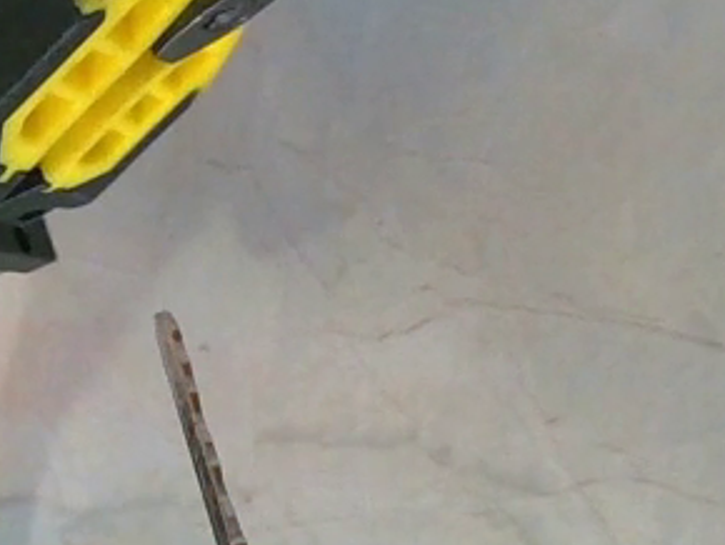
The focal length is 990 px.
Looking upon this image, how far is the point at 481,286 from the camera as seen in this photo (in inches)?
9.12

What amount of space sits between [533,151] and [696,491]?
82 millimetres

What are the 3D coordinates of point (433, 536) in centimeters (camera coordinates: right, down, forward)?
(1.6, 6.1, 23.0)

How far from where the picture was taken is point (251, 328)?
298mm

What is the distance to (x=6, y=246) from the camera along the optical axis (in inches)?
8.07

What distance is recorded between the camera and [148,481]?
328 millimetres

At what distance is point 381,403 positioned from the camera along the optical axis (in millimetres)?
250

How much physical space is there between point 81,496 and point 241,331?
0.374 ft

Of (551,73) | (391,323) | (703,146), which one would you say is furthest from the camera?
(391,323)

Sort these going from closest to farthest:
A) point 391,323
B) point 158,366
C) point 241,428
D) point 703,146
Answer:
point 703,146
point 391,323
point 241,428
point 158,366

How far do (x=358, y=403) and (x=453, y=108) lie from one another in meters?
0.08

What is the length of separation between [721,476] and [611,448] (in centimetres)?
2.3

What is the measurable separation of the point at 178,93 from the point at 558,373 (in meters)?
0.10

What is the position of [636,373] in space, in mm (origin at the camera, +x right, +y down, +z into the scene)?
(53, 20, 197)

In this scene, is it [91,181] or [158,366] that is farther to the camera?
[158,366]

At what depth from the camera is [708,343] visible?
7.37 inches

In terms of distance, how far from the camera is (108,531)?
0.34 meters

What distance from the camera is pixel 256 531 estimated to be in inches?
10.98

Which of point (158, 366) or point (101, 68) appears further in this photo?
point (158, 366)

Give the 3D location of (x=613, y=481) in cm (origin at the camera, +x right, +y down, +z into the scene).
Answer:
(4.9, 4.1, 19.7)

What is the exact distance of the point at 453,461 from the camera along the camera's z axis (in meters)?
0.23

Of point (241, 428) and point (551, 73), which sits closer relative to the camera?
point (551, 73)

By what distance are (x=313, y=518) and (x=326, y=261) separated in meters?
0.07
